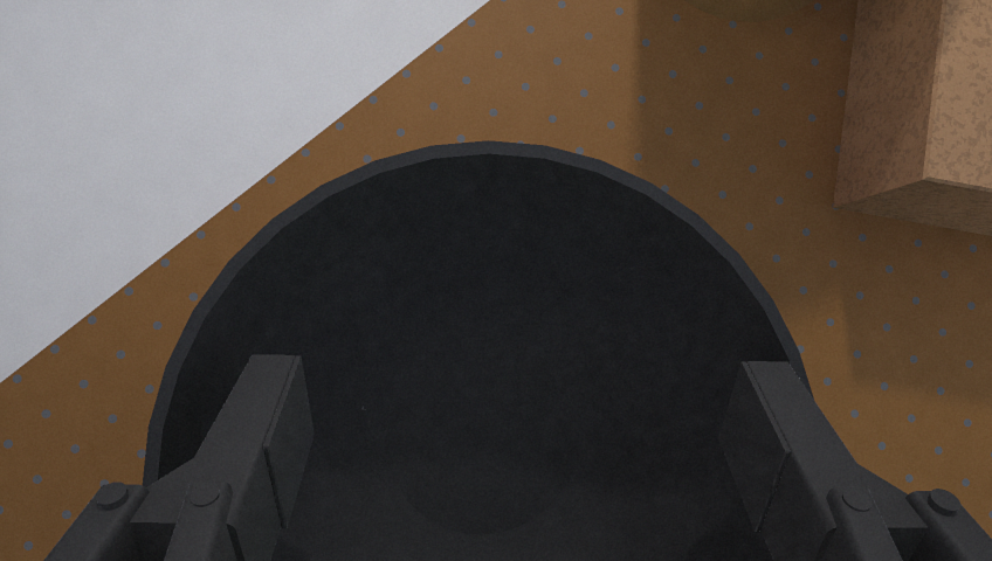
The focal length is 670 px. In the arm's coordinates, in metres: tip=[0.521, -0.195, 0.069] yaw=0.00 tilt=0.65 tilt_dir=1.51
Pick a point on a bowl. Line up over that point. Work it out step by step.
Bowl: pixel (490, 361)
Spot straight below the gripper: (502, 381)
Error right in the picture: about -0.004 m
Error up in the picture: about 0.006 m
Picture right, in the arm's axes = (cos(yaw), sin(yaw)) = (cos(0.00), sin(0.00)) = (1.000, 0.000)
Picture up, in the arm's axes = (-sin(yaw), cos(yaw)) = (0.000, 1.000)
Move = error right * picture right + error up * picture up = -0.004 * (1.000, 0.000) + 0.006 * (0.000, 1.000) = (-0.004, 0.006) m
Goal = tip + move = (0.521, -0.195) + (-0.004, 0.006) = (0.517, -0.189) m
Distance to move = sqrt((-0.004)^2 + 0.006^2) = 0.007 m
Lined up to begin with (within 0.02 m)? 0.007 < 0.02, so yes
